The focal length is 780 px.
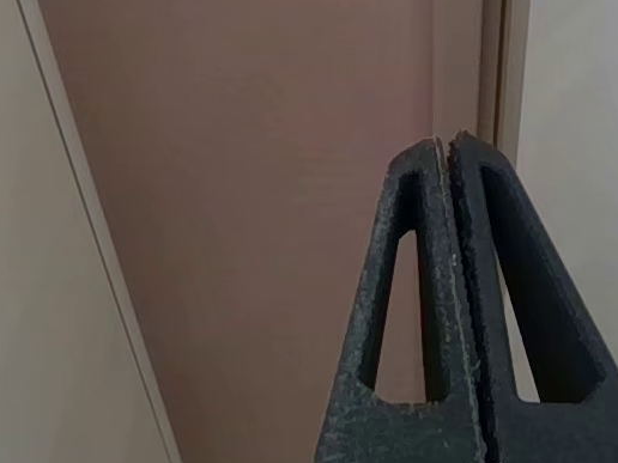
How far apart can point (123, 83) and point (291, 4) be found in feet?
0.47

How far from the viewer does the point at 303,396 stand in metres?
0.81

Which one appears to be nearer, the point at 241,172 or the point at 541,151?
the point at 541,151

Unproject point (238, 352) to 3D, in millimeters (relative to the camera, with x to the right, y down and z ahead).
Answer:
(-66, 117, 770)

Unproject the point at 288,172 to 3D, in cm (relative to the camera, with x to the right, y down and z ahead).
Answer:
(-1.6, -4.9, 64.4)

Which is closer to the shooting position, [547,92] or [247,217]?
[547,92]

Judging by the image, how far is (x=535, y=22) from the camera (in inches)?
19.19

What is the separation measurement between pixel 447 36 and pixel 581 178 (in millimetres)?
145

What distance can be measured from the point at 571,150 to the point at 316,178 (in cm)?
20.9

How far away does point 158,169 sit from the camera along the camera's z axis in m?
0.65

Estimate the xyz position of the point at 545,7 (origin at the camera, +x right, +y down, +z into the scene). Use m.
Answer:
(0.152, -0.144, 0.482)

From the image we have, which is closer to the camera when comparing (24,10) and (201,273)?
(24,10)

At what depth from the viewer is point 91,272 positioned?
546mm

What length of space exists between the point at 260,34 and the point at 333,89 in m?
0.07

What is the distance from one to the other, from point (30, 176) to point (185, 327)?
0.32 metres

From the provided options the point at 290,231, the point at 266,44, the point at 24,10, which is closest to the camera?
the point at 24,10

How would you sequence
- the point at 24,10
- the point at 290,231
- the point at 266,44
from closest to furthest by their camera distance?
1. the point at 24,10
2. the point at 266,44
3. the point at 290,231

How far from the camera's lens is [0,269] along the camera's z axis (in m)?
0.42

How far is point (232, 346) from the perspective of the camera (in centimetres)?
76.6

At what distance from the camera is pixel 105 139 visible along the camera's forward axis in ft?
2.07

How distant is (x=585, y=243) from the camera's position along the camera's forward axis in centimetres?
59.9

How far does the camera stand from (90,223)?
0.55 m

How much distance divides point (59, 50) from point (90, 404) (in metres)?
0.26
